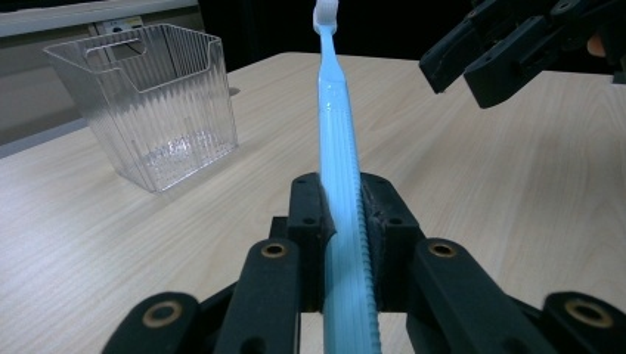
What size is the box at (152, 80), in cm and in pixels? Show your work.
Real span ≈ 14.2 cm
Endpoints: (123, 31), (203, 167)
Span in the image = √((203 − 123)² + (167 − 31)²) = 158 px
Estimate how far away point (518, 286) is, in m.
0.166
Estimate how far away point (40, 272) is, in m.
0.199
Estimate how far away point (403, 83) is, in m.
0.452
